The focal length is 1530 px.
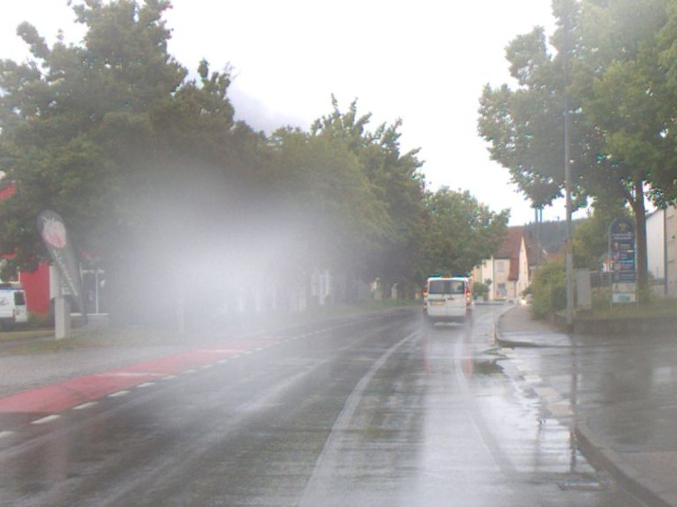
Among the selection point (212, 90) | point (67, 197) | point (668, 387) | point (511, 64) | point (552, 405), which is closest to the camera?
point (552, 405)

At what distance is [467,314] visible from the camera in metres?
57.1

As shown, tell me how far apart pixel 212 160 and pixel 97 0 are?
17.9ft

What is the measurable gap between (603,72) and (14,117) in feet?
51.8

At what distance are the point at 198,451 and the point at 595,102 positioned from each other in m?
13.9

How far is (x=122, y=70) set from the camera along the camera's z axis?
1677 inches

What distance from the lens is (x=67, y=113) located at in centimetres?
4237

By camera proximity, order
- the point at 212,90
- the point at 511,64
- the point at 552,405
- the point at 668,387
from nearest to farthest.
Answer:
the point at 552,405
the point at 668,387
the point at 511,64
the point at 212,90

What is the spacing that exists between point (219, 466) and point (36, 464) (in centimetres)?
485

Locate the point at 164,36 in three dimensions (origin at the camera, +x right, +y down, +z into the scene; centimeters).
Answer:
(-494, -589, 4394)

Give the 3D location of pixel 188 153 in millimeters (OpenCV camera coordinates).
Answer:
(-4248, -2708, 43774)

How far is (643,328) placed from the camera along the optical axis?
123ft

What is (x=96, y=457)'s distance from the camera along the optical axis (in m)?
41.0

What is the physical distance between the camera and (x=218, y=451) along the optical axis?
41373 mm

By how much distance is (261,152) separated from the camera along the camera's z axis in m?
47.5

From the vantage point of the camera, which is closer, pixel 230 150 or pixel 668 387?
pixel 668 387

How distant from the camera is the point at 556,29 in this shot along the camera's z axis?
150 feet

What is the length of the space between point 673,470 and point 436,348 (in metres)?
45.3

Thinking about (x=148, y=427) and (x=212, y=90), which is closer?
(x=148, y=427)

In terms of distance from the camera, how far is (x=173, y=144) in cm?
4330

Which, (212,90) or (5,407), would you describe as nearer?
(5,407)

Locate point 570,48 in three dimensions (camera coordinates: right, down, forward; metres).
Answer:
(6.66, -5.60, 43.72)

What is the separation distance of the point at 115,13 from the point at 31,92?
3.60 m
